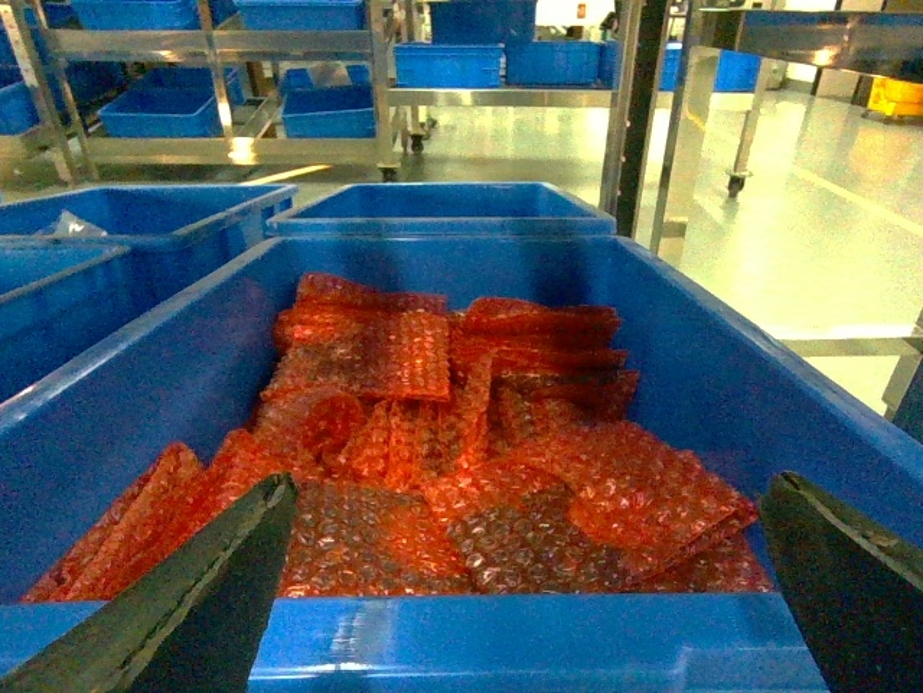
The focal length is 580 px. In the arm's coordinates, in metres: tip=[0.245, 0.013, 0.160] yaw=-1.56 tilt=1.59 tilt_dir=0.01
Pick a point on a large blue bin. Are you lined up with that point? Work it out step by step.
Large blue bin: pixel (566, 650)
Where the gripper would land if it went straight down: (512, 655)
Gap right in the picture: about 0.011 m
Gap up in the picture: about 0.001 m
Picture right, in the arm's axes = (cos(yaw), sin(yaw)) = (cos(-1.56), sin(-1.56)) = (0.011, -1.000)
Picture up, in the arm's axes = (-sin(yaw), cos(yaw)) = (1.000, 0.011)
Move = gap right * picture right + gap up * picture up = 0.011 * (0.011, -1.000) + 0.001 * (1.000, 0.011) = (0.001, -0.011) m
Goal = tip + move = (0.245, 0.013) + (0.001, -0.011) = (0.246, 0.002) m
Distance to move = sqrt(0.001^2 + (-0.011)^2) = 0.011 m
Lined up (within 0.02 m)? 0.011 < 0.02, so yes
